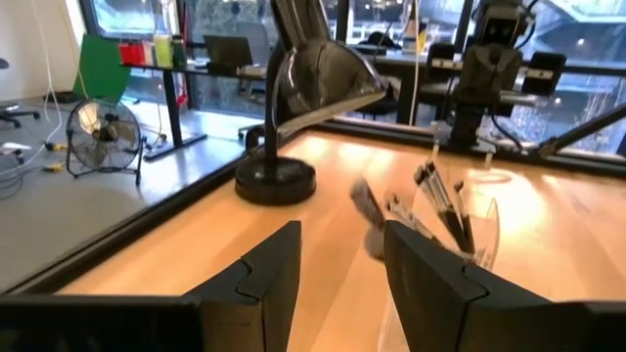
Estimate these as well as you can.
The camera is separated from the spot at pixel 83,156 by 8 feet.
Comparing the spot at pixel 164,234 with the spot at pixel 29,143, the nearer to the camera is the spot at pixel 164,234.
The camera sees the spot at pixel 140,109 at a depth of 12 feet.
